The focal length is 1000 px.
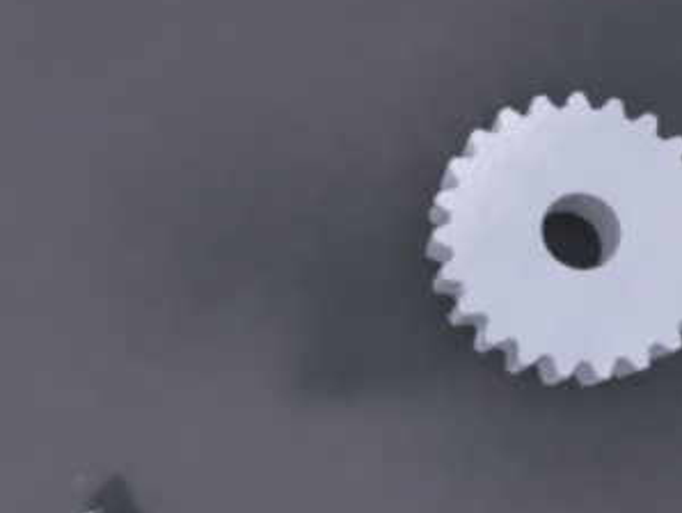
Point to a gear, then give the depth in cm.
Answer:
(628, 221), 15.1 cm

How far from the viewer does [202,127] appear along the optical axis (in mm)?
164

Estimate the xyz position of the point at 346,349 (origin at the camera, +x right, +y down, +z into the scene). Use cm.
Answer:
(0.1, 1.5, 15.6)

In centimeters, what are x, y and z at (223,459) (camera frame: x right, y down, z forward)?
(-1.8, 3.1, 15.2)

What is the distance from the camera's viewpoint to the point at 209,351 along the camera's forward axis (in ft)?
0.51

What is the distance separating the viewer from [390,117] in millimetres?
165

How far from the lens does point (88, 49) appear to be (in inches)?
6.57

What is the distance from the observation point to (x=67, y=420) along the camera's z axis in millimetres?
153

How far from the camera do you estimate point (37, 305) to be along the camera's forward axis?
6.17 inches

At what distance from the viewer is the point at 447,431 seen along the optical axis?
0.504 feet

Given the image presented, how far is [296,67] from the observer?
0.547 ft
